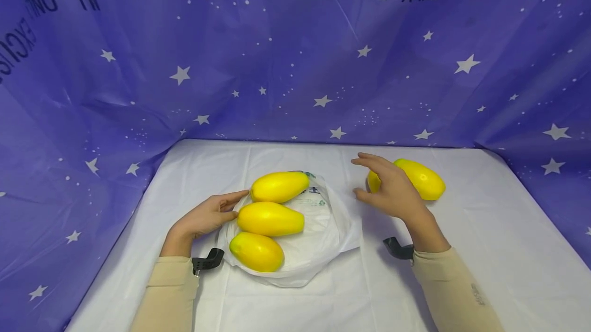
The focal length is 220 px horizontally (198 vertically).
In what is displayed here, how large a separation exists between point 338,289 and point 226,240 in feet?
0.805

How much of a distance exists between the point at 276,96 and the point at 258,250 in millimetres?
377

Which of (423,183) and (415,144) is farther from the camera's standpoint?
(415,144)

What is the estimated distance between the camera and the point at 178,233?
38.4 cm

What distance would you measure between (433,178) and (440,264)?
0.251 metres

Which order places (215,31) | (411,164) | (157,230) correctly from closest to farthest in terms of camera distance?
1. (215,31)
2. (157,230)
3. (411,164)

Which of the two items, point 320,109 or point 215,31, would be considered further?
point 320,109

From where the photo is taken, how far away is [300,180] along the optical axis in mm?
534

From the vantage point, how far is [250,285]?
423mm

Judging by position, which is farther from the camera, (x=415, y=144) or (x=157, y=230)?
(x=415, y=144)

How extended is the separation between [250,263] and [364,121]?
1.548 ft

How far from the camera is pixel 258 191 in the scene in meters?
0.492

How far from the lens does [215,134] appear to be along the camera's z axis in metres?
0.664

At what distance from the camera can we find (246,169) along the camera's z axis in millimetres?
621

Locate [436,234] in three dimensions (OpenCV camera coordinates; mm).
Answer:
(225, 122, 350)

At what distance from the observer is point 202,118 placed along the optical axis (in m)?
0.634

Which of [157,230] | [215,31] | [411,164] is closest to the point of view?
[215,31]

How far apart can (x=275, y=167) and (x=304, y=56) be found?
0.317 m

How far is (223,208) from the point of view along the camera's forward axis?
1.567 ft

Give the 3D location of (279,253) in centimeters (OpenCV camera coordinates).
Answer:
(-3.2, 18.8, 42.5)

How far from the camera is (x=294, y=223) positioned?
1.497 ft

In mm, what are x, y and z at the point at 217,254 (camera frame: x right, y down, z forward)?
(-149, 188, 422)

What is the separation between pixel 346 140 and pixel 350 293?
1.412ft
